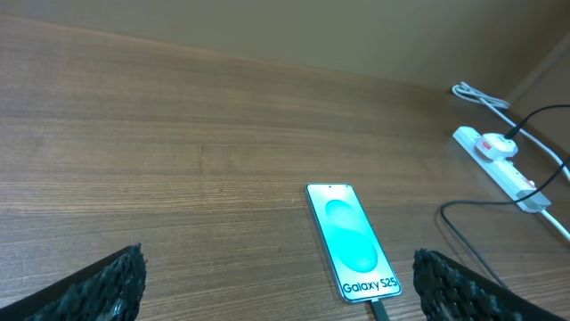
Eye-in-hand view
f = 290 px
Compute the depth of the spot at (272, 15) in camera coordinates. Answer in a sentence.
It's about 561 mm away.
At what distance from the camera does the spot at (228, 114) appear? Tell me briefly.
Maybe 439 mm.
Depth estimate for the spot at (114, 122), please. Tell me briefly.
Maybe 356 mm.
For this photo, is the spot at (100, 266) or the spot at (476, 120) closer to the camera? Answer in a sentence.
It looks like the spot at (100, 266) is nearer.
